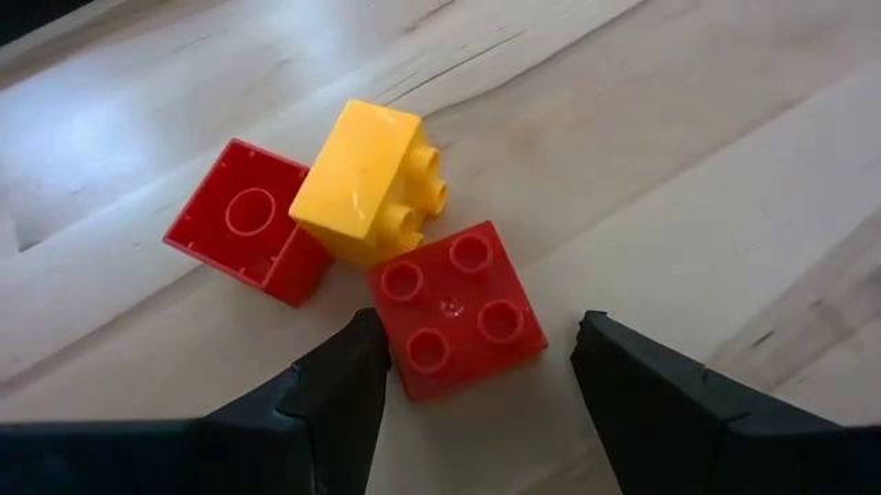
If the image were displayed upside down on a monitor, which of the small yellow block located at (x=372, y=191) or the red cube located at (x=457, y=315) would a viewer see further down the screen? the small yellow block
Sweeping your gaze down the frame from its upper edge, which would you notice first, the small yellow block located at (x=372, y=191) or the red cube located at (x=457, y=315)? the small yellow block
